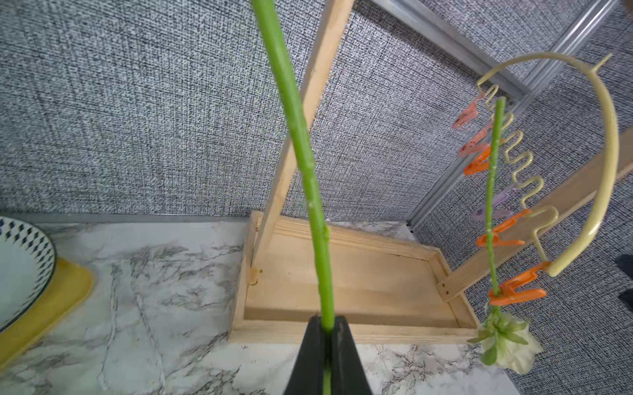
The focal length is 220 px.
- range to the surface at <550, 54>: 14 inches
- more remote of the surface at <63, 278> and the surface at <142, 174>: The surface at <142, 174>
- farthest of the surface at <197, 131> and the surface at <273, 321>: The surface at <197, 131>
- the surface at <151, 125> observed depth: 15 inches
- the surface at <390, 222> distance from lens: 29 inches
